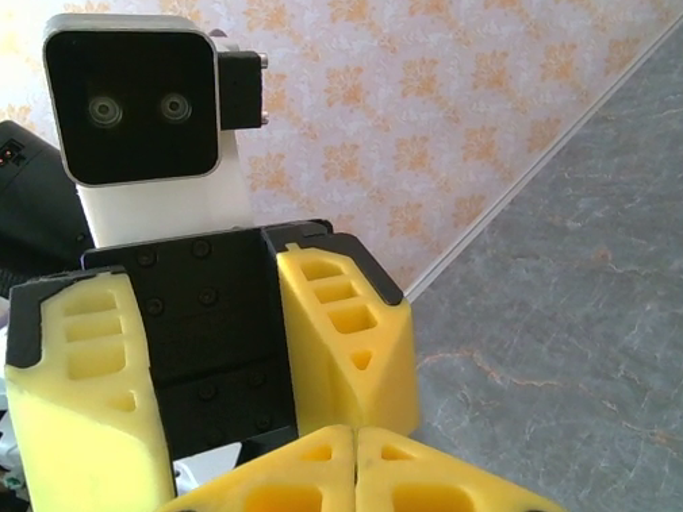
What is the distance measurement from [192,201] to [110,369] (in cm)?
6.9

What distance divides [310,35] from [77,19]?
0.52 metres

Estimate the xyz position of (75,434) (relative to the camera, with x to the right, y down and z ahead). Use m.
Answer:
(-0.047, 0.032, 0.094)

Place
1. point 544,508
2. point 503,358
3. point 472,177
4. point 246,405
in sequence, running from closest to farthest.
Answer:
point 544,508 → point 246,405 → point 503,358 → point 472,177

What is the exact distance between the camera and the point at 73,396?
0.10m

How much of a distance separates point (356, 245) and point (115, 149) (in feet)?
0.24

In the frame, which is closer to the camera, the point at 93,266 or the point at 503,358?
the point at 93,266

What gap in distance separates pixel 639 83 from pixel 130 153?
0.60 m

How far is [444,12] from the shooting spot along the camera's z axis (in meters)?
0.62

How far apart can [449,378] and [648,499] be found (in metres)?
0.22

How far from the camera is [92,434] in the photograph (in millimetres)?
93

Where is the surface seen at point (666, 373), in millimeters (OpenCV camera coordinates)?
(231, 84, 366)

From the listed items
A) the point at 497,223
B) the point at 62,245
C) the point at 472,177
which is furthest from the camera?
the point at 472,177

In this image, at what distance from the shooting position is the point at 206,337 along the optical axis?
16.6cm

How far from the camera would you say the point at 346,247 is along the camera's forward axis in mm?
156

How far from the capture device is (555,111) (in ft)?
2.29

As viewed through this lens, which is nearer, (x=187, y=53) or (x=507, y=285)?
(x=187, y=53)

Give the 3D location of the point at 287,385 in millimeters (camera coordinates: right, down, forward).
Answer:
(-17, 41, 166)

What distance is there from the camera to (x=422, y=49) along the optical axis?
0.64m

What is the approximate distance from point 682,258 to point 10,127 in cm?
45.2

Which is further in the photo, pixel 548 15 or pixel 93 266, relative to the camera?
pixel 548 15

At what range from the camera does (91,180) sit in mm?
150

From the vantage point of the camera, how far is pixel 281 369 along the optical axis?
170 mm
